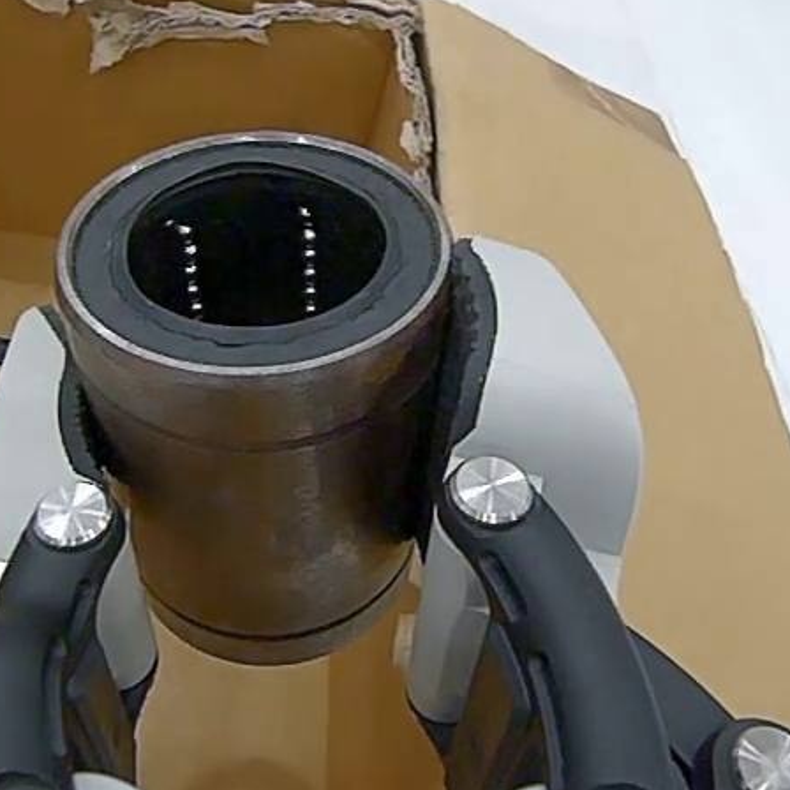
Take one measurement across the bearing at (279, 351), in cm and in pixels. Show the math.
Actual size ~ 7.4 cm
Edge pixels: (216, 136), (361, 630)
Size in pixels = sqrt((361 - 216)**2 + (630 - 136)**2) = 515 px
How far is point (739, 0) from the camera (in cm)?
206.8
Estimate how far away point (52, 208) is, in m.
0.393
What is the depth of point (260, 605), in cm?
11.5
